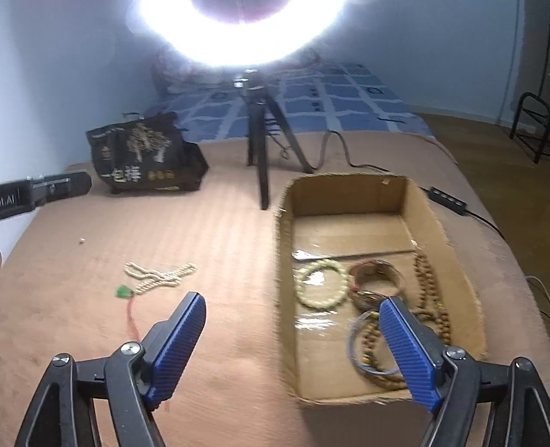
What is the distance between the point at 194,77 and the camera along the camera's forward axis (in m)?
1.000

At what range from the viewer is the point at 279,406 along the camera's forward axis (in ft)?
0.655

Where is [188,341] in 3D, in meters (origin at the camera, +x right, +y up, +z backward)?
(-0.033, -0.045, -0.091)

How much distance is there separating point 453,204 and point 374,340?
263 millimetres

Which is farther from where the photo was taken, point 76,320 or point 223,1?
point 76,320

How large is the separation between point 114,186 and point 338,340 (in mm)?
487

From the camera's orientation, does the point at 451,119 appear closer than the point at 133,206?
No

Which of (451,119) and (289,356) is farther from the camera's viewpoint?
(451,119)

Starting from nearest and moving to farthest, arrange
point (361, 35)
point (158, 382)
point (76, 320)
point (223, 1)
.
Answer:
point (158, 382)
point (223, 1)
point (76, 320)
point (361, 35)

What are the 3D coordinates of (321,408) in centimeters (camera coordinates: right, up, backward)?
(3.9, -16.5, -19.4)

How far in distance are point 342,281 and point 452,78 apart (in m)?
1.788

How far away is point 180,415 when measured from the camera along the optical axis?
196 mm

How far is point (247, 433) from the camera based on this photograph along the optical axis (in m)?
0.183

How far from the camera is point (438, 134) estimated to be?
4.154 ft

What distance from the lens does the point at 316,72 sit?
1086 mm

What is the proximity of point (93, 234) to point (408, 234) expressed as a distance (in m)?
0.508

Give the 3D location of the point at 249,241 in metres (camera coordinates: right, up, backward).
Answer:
(-0.034, -0.023, -0.354)

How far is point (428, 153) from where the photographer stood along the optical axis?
483mm

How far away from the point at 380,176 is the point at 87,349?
43.9 centimetres

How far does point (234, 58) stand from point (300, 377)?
0.375 m

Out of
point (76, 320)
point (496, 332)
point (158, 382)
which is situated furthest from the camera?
point (76, 320)

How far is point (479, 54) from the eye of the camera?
1096mm

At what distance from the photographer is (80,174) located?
160 millimetres
